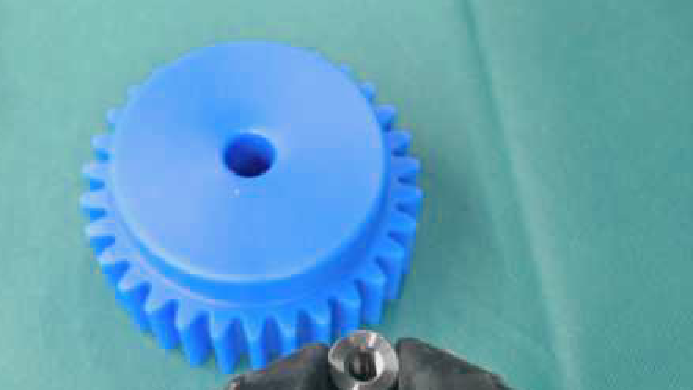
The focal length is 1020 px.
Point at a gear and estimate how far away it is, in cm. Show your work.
Pixel: (252, 200)
Edges: (98, 256), (408, 143)
Size in the image = √((408 − 98)² + (256 − 143)²) = 330 px
Physical size ≈ 8.6 cm
Distance from the camera = focal length × physical size / size in the image = 1020 × 8.6 / 330 = 26.6 cm
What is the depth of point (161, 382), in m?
0.277
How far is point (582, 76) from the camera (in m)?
0.309
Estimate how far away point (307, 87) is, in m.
0.263
